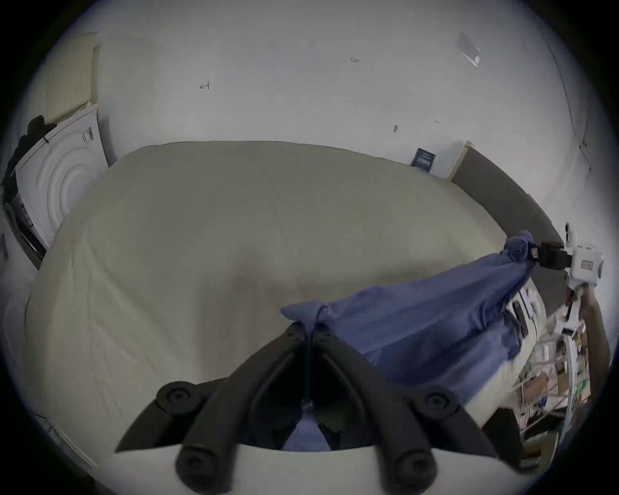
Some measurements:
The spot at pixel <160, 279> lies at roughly 23.9 centimetres from the camera.
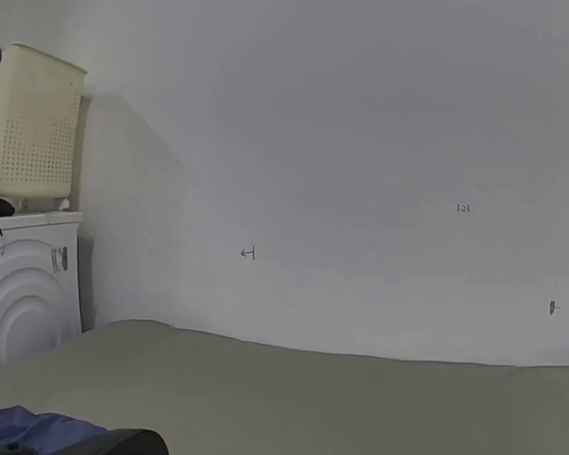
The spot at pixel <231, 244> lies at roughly 123.3 centimetres from the camera.
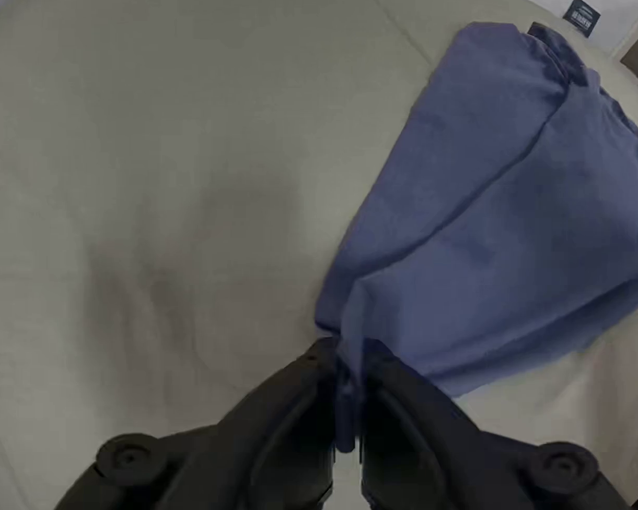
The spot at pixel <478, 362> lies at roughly 13.2 centimetres from the camera.
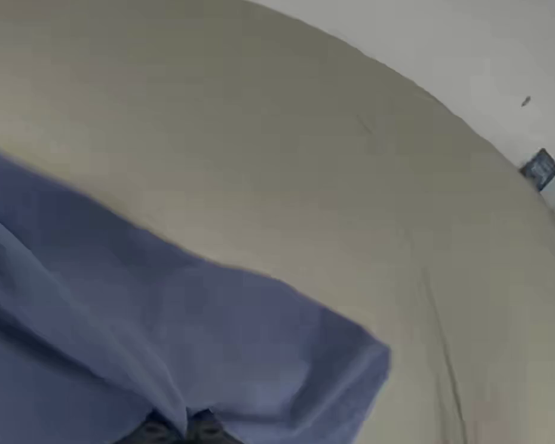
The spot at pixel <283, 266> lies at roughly 27.4 centimetres from the camera.
